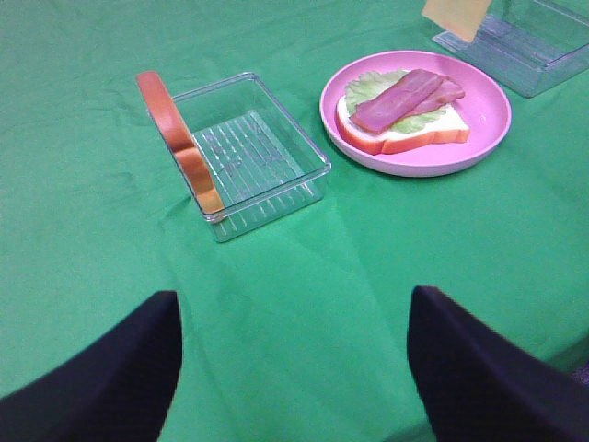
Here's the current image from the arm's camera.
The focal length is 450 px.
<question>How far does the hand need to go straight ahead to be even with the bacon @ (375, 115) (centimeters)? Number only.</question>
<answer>39.9</answer>
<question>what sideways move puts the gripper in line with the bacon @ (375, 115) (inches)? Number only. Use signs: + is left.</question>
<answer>-3.8</answer>
